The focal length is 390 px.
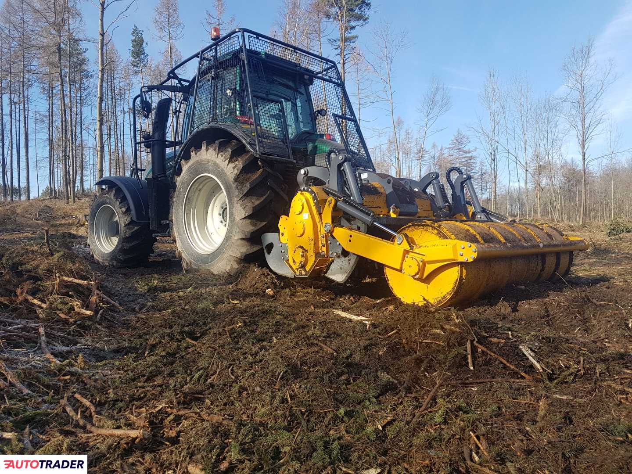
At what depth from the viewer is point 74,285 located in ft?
13.0

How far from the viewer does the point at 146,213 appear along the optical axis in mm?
6551

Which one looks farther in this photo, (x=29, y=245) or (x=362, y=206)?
(x=29, y=245)

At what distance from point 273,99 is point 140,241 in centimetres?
342

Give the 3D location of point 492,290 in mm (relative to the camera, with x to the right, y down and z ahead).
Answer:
(1717, 523, 3805)

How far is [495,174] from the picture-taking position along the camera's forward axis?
28.3 metres

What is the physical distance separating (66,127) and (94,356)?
30.0m

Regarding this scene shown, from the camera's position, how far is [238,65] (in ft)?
16.9

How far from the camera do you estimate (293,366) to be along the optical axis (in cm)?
257

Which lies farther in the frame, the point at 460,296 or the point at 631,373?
the point at 460,296

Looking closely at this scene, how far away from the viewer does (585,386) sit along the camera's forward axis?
2.25 metres

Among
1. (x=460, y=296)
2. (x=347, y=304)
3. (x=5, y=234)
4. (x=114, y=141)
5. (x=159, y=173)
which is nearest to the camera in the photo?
(x=460, y=296)

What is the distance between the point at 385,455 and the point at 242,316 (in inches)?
81.8

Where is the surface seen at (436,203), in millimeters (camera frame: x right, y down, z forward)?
(1561, -429, 5070)

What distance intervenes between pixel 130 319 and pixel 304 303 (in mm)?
1658

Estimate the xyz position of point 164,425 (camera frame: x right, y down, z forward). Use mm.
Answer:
(-761, 949, 1970)

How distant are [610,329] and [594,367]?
2.94ft

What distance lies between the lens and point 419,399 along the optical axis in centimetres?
220

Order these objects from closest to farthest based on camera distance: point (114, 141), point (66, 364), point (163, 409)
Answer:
point (163, 409)
point (66, 364)
point (114, 141)

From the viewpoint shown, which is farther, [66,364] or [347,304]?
[347,304]

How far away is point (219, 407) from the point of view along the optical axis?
2.13 m

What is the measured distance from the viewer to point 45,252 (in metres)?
4.76

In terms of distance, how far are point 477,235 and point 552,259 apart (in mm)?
1531
